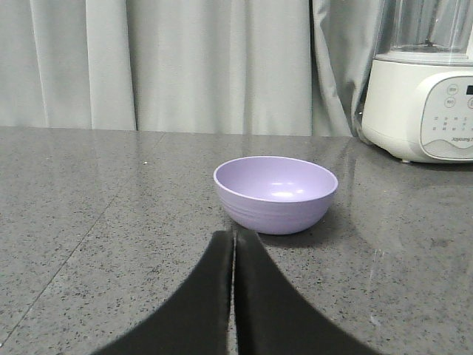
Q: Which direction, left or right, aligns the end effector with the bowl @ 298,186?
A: right
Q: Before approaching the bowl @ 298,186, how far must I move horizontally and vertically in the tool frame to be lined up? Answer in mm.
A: right by 80 and down by 115
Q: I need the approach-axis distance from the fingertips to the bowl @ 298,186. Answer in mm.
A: 307
